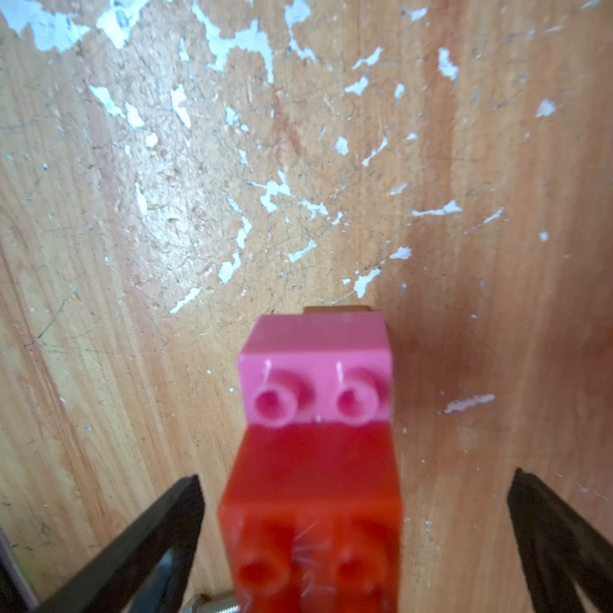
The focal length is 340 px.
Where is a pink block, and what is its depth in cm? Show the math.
Position in the image: (313, 362)
Endpoints: (238, 371), (392, 367)
Size in pixels = √((392 − 238)² + (371 − 367)²) = 154 px
Real size ≈ 3.2 cm
Depth = focal length × real size ÷ size in pixels = 340 × 3.2 ÷ 154 = 7.1 cm
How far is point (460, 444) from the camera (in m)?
0.20
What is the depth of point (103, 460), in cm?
20.3
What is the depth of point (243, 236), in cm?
15.8
